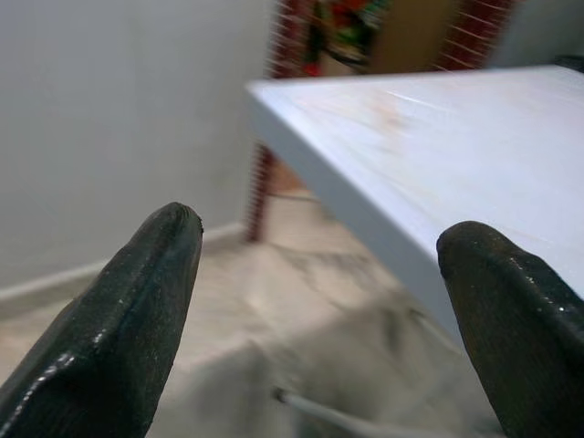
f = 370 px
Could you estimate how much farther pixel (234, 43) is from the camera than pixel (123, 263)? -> 0.752 meters
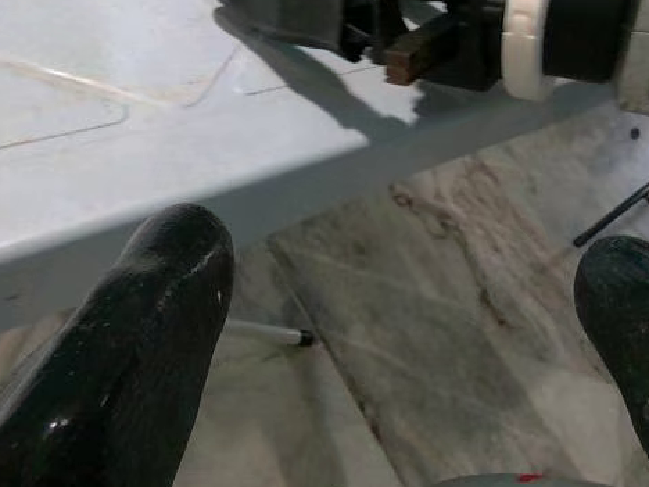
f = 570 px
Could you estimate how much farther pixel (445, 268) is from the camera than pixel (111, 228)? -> 0.928 meters
